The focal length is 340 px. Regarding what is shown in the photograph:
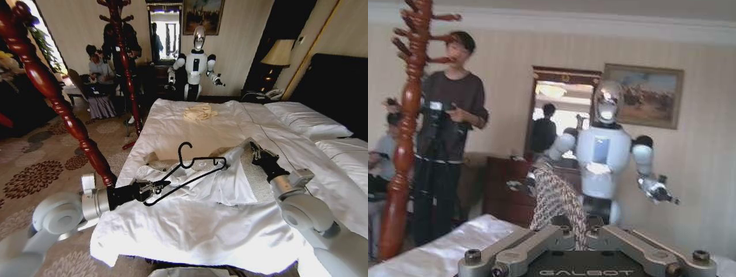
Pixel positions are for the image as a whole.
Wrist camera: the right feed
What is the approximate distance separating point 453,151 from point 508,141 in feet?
4.939

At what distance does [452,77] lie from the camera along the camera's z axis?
2.289 metres

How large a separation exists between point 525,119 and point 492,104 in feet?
1.373

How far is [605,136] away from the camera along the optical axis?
69.63 inches

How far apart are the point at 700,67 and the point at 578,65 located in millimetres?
1251

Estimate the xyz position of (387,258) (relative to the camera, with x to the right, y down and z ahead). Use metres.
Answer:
(-0.652, 0.479, 1.349)

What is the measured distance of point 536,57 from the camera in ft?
12.425

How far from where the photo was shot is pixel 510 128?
12.460 ft

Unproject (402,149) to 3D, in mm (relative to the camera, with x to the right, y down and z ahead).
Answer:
(-592, 43, 1355)

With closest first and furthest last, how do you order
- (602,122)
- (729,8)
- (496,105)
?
(602,122) → (729,8) → (496,105)

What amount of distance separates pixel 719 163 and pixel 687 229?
72.8 centimetres

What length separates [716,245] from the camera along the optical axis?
10.740 ft

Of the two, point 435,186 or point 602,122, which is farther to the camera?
point 435,186

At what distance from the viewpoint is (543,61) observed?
3.767m

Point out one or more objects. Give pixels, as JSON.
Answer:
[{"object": "herringbone cloth", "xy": [552, 197]}]

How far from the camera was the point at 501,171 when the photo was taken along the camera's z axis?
10.912ft

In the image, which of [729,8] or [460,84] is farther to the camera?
[729,8]

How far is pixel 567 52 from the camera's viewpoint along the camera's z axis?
371.7 centimetres
